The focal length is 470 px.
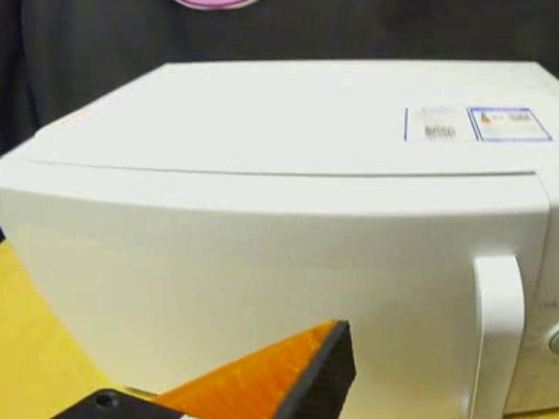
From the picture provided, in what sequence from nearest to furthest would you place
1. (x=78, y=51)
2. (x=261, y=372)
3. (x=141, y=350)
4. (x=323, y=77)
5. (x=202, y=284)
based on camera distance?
1. (x=261, y=372)
2. (x=202, y=284)
3. (x=141, y=350)
4. (x=323, y=77)
5. (x=78, y=51)

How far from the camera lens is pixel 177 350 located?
28.9cm

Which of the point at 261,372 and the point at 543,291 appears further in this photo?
the point at 543,291

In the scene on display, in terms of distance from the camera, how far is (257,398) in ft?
0.38

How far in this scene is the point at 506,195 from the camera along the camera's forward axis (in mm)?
178

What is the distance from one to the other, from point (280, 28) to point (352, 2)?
0.12 m

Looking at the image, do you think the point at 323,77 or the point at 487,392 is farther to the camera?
the point at 323,77

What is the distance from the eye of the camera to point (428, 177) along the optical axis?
0.20m

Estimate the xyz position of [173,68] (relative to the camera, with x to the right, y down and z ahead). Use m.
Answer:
(-0.115, -0.149, 0.439)

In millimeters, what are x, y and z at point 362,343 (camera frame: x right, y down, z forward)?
(40, 84, 243)

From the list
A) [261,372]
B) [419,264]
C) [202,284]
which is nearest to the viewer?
[261,372]

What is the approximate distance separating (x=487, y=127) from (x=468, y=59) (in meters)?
0.42

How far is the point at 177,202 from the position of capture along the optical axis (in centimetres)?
21.3

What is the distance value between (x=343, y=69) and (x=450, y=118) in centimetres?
15.6

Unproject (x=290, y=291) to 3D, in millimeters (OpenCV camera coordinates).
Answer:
(3, 46, 227)

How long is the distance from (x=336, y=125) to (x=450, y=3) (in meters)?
0.42

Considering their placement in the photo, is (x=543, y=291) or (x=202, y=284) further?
(x=202, y=284)

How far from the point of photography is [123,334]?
11.68 inches

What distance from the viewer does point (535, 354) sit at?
0.23 meters

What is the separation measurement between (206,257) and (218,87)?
193mm

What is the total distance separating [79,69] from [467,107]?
772 millimetres

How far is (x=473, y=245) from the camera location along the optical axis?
0.619ft

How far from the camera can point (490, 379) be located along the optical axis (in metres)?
0.21
